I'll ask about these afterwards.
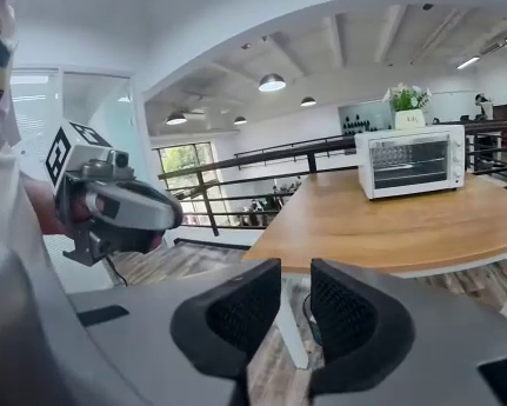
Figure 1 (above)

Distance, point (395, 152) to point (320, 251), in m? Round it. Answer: Roughly 0.5 meters.
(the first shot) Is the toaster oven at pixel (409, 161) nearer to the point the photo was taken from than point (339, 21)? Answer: Yes.
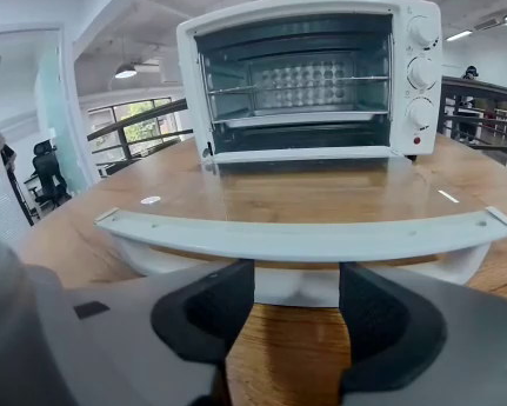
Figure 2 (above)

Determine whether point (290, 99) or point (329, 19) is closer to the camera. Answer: That would be point (329, 19).
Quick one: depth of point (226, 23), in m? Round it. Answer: Point (226, 23) sits about 0.2 meters away.
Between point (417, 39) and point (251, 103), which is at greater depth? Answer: Point (251, 103) lies farther out.
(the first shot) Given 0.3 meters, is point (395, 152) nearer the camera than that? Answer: No.
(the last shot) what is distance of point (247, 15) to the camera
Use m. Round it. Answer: That's 0.2 meters.
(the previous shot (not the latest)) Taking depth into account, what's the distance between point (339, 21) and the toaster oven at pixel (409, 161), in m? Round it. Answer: About 4.4 meters apart.
